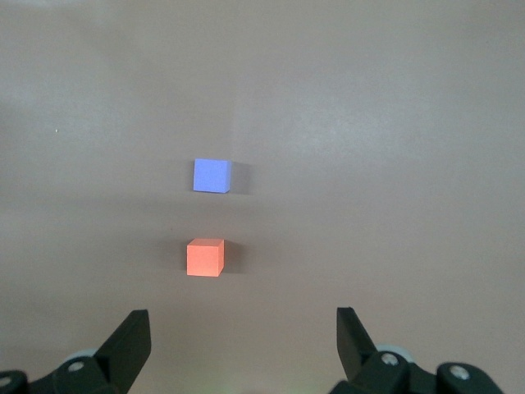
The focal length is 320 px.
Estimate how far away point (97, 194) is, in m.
0.677
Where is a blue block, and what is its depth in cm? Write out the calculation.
Location: (212, 174)
Opposite edges: (194, 174), (229, 176)
Size in the image = sqrt((229 - 194)^2 + (176 - 174)^2) = 35 px
Real size: about 6.6 cm
Depth = focal length * real size / size in the image = 320 * 6.6 / 35 = 60.3 cm
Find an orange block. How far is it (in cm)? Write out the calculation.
Location: (205, 250)
Opposite edges: (204, 275), (206, 239)
Size in the image = sqrt((206 - 204)^2 + (275 - 239)^2) = 36 px
Real size: about 7.1 cm
Depth = focal length * real size / size in the image = 320 * 7.1 / 36 = 63.1 cm
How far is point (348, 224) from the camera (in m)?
0.650
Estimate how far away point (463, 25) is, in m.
0.587
